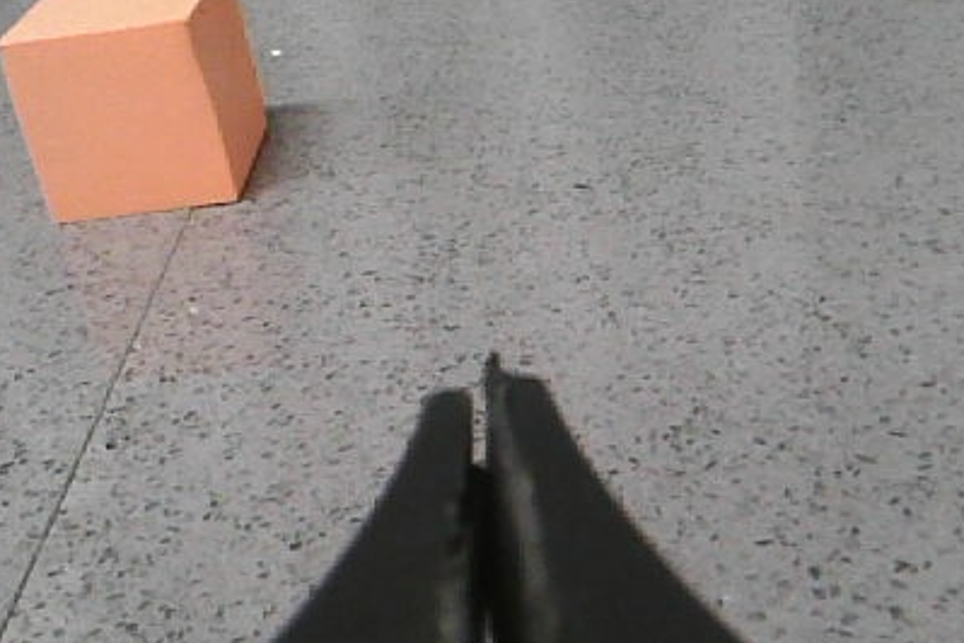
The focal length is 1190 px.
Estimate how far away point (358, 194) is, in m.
0.371
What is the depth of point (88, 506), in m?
0.254
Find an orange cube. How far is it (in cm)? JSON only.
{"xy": [131, 78], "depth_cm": 36.3}
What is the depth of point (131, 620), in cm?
22.3
